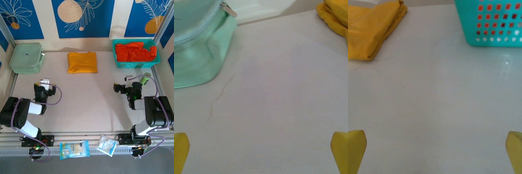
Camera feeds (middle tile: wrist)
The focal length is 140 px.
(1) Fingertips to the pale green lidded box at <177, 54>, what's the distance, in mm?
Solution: approximately 191 millimeters
